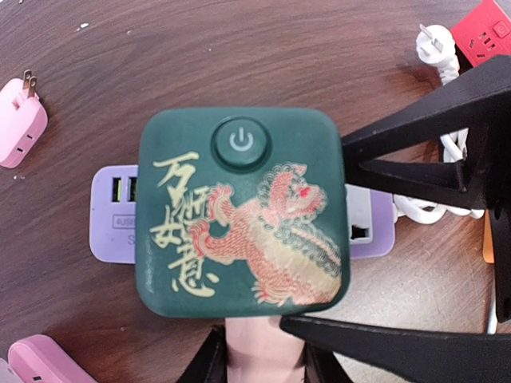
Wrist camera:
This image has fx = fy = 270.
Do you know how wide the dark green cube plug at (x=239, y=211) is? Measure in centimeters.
Around 5.3 centimeters
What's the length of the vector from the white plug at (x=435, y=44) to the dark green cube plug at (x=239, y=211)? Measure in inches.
Around 8.2 inches
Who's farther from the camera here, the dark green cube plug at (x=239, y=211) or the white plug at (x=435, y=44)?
The white plug
